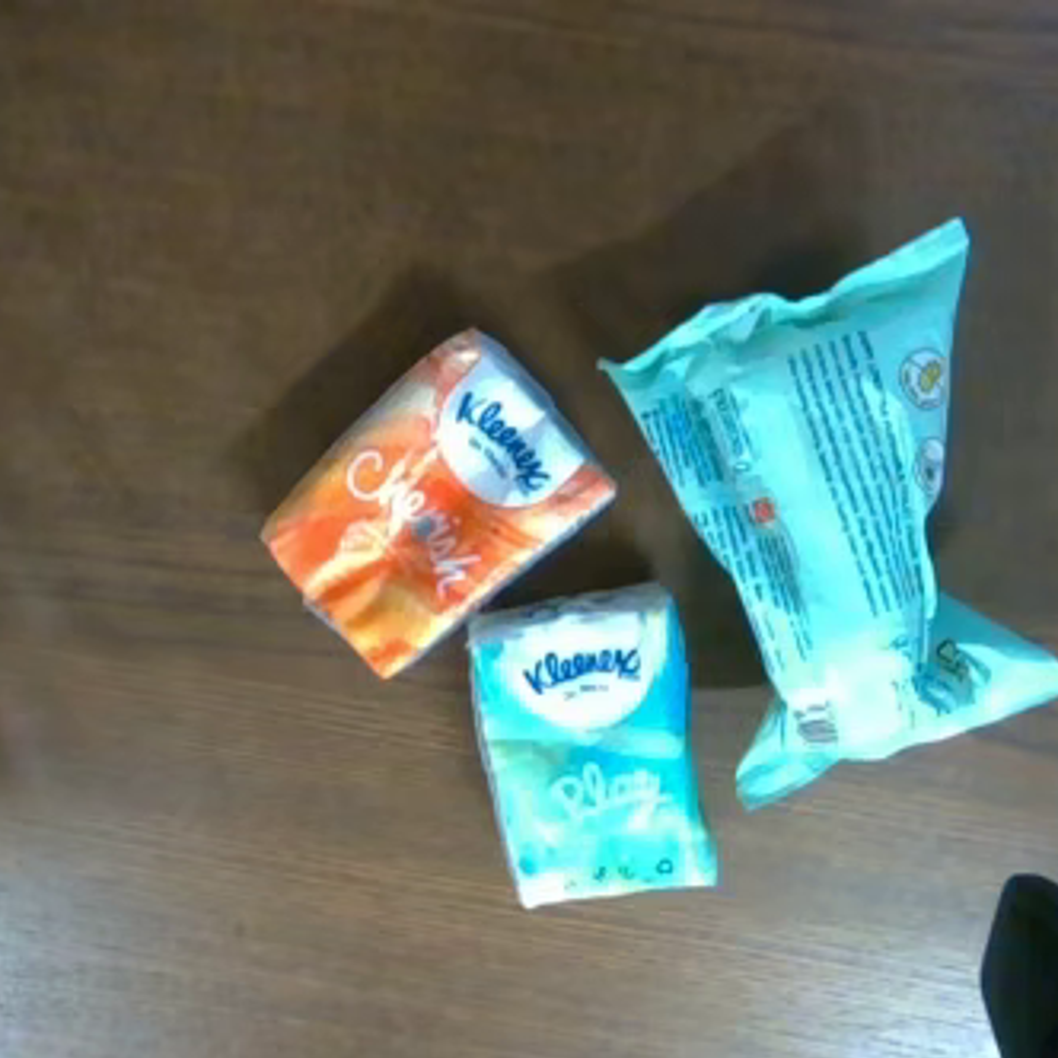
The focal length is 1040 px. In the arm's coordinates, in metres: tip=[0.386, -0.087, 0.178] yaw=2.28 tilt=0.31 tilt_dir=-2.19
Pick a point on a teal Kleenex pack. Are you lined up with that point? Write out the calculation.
Teal Kleenex pack: at (578, 658)
Spot straight below the gripper: (531, 610)
Gap right in the image ≈ 0.011 m
Gap up in the image ≈ -0.010 m
Image right, in the arm's axes = (cos(yaw), sin(yaw)) = (cos(2.28), sin(2.28)) = (-0.651, 0.759)
Image up, in the arm's axes = (-sin(yaw), cos(yaw)) = (-0.759, -0.651)
Move = gap right · image right + gap up · image up = 0.011 · (-0.651, 0.759) + (-0.010) · (-0.759, -0.651) = (0.000, 0.015) m
Target = tip + move = (0.386, -0.087) + (0.000, 0.015) = (0.386, -0.072) m
Length of the move = √(0.000² + 0.015²) = 0.015 m
Lined up (within 0.02 m)? 0.015 < 0.02, so yes
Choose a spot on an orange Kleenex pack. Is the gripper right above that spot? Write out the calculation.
Orange Kleenex pack: at (457, 482)
Spot straight below the gripper: (531, 610)
Gap right in the image ≈ -0.019 m
Gap up in the image ≈ 0.032 m
Image right, in the arm's axes = (cos(yaw), sin(yaw)) = (cos(2.28), sin(2.28)) = (-0.651, 0.759)
Image up, in the arm's axes = (-sin(yaw), cos(yaw)) = (-0.759, -0.651)
Move = gap right · image right + gap up · image up = -0.019 · (-0.651, 0.759) + 0.032 · (-0.759, -0.651) = (-0.012, -0.035) m
Target = tip + move = (0.386, -0.087) + (-0.012, -0.035) = (0.374, -0.122) m
Length of the move = √((-0.012)² + (-0.035)²) = 0.037 m
Lined up (within 0.02 m)? 0.037 ≥ 0.02, so no
